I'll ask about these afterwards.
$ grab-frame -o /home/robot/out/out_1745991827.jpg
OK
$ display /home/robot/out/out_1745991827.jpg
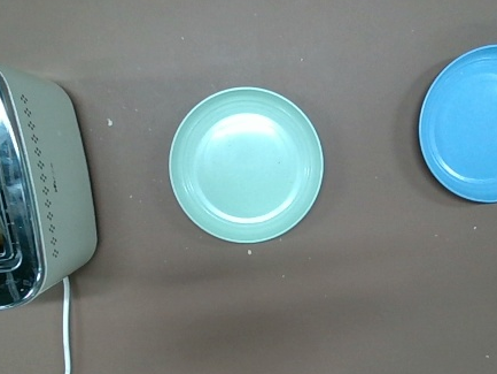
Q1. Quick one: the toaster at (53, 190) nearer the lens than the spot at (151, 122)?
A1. Yes

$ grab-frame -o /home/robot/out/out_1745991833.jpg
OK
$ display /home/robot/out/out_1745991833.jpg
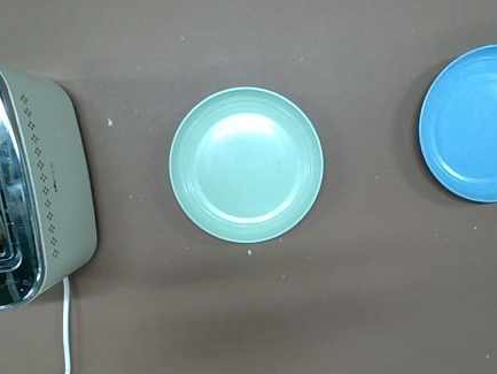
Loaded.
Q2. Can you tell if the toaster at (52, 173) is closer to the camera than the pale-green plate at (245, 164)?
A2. Yes

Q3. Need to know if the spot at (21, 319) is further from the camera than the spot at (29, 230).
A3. Yes

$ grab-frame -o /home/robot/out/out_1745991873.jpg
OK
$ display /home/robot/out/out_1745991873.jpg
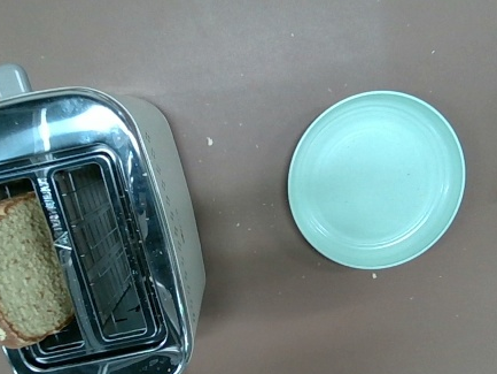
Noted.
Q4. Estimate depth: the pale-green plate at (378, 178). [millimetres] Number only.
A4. 513

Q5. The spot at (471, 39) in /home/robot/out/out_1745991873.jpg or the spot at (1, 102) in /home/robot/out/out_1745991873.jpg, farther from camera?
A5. spot at (471, 39) in /home/robot/out/out_1745991873.jpg

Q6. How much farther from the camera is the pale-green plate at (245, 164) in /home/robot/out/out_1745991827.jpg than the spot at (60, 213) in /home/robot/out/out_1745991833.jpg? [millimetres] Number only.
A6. 112

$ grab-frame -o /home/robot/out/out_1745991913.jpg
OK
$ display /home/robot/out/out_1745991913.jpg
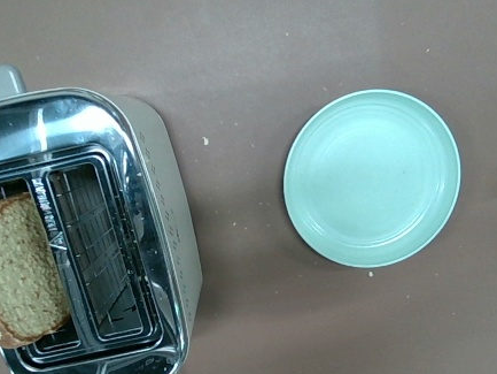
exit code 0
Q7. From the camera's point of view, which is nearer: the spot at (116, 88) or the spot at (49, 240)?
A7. spot at (49, 240)

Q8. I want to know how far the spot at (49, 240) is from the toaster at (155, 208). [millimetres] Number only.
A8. 84

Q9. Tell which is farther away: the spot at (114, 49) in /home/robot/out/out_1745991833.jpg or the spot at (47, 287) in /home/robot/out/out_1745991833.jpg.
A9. spot at (114, 49) in /home/robot/out/out_1745991833.jpg

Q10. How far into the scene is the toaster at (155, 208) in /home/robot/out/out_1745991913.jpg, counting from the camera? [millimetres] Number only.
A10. 336

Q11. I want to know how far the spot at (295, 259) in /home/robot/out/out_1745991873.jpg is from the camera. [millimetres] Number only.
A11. 531

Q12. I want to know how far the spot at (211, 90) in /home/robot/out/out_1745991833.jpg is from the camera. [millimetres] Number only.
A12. 594

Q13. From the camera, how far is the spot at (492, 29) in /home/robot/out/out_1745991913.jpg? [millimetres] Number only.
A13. 499

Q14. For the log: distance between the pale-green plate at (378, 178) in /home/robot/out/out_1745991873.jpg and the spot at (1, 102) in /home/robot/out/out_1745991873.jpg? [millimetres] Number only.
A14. 381

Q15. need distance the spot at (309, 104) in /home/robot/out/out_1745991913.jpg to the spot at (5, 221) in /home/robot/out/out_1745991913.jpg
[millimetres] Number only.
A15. 328

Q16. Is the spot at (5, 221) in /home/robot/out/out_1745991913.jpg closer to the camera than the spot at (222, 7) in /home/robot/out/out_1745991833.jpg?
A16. Yes

